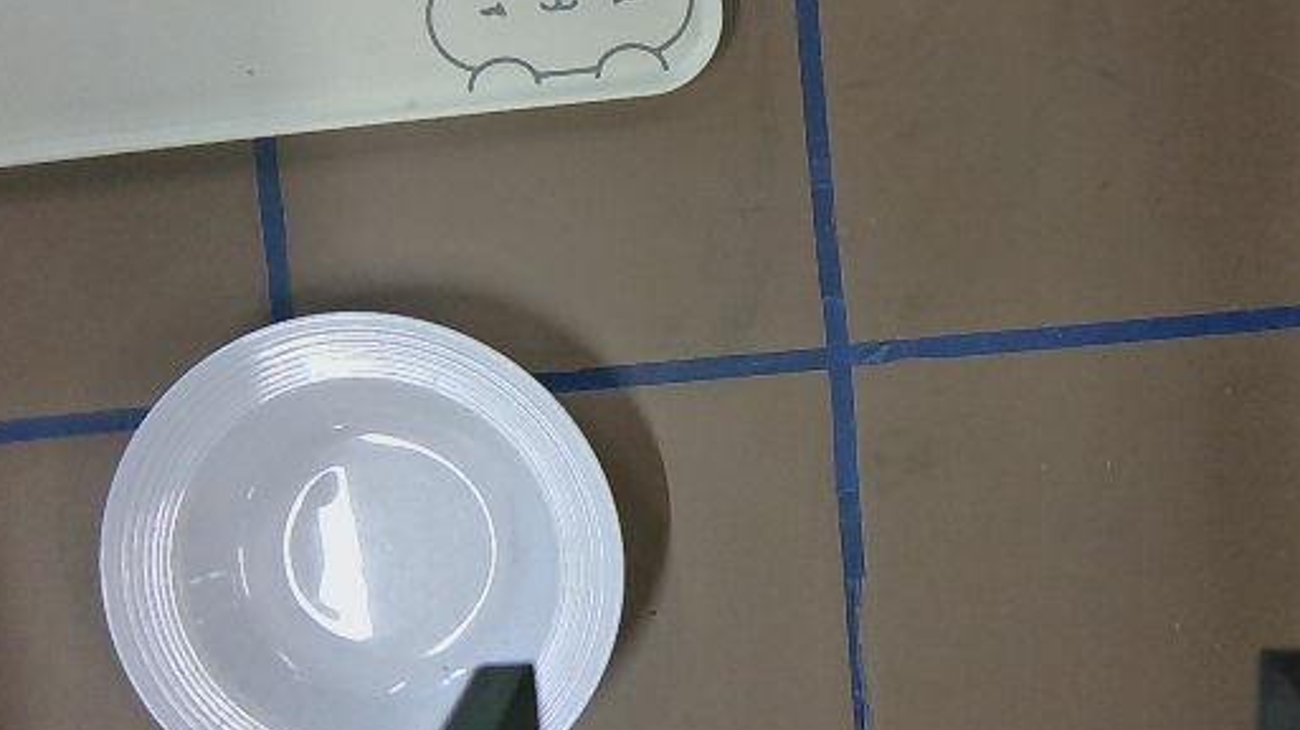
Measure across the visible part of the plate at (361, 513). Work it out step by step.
True span: about 22.1 cm
Edge pixels: (118, 647), (600, 466)
Span in the image = sqrt((600 - 118)^2 + (647 - 466)^2) = 515 px
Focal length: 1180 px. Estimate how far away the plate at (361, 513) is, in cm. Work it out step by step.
Distance = focal length * true span / span in the image = 1180 * 22.1 / 515 = 50.6 cm
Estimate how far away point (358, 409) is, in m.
0.511
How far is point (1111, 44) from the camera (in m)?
0.520
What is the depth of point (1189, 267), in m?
0.528
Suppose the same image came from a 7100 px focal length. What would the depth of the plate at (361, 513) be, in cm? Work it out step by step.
Distance = focal length * true span / span in the image = 7100 * 22.1 / 515 = 304.7 cm
